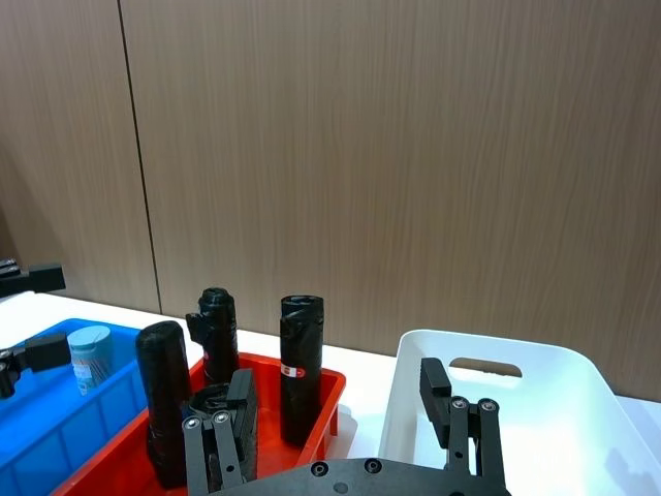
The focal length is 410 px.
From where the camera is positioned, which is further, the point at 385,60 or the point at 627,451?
the point at 385,60

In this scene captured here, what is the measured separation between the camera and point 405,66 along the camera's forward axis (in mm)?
498

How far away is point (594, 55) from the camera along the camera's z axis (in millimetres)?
433

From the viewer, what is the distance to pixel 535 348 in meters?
0.442

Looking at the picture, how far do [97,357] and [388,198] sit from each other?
42.5cm

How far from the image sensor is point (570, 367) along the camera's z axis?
43.0 cm

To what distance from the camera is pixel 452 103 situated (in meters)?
0.494

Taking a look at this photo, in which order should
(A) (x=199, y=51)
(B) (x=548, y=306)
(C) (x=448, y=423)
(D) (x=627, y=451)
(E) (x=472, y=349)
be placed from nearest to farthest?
1. (C) (x=448, y=423)
2. (D) (x=627, y=451)
3. (E) (x=472, y=349)
4. (B) (x=548, y=306)
5. (A) (x=199, y=51)

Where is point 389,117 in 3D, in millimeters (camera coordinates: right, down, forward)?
(79, -169, 522)

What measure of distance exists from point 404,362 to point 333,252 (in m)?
0.210

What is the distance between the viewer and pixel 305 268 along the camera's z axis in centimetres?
62.9

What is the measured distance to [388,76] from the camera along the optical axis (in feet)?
1.666

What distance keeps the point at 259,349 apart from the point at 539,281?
0.419 metres

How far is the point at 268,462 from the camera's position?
0.426m

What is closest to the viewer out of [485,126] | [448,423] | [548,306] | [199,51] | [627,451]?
[448,423]

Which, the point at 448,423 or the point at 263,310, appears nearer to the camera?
the point at 448,423

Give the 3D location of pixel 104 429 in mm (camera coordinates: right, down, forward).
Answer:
(-246, 199, 444)

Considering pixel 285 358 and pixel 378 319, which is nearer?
pixel 285 358

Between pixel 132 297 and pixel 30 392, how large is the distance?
10.08 inches

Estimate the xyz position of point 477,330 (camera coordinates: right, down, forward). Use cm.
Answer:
(21.2, 11.6, 57.7)

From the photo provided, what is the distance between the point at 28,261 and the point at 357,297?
0.676 m

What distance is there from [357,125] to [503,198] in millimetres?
209

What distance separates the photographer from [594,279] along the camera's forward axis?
506mm
